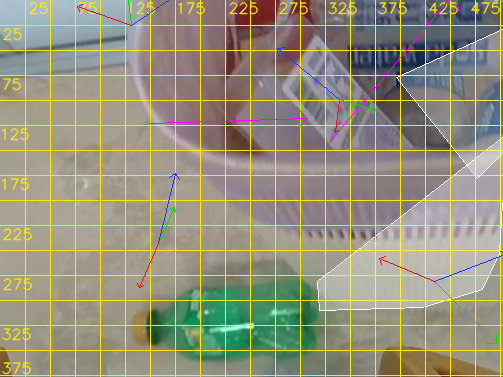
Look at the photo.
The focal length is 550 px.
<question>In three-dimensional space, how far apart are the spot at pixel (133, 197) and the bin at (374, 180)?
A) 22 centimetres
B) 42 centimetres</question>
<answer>B) 42 centimetres</answer>
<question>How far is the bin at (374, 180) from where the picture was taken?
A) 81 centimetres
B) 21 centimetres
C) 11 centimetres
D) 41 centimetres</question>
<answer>B) 21 centimetres</answer>
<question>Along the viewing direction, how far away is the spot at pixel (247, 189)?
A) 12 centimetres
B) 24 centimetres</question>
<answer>B) 24 centimetres</answer>
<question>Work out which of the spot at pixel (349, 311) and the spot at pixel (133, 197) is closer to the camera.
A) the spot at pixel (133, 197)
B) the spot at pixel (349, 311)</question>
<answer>B) the spot at pixel (349, 311)</answer>
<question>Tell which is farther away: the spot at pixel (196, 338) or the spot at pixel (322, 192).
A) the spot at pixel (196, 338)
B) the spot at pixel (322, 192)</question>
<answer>A) the spot at pixel (196, 338)</answer>
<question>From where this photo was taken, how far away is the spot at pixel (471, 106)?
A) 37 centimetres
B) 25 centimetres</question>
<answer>A) 37 centimetres</answer>
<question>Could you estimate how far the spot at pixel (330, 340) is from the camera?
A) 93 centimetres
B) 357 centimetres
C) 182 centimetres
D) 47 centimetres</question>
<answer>D) 47 centimetres</answer>
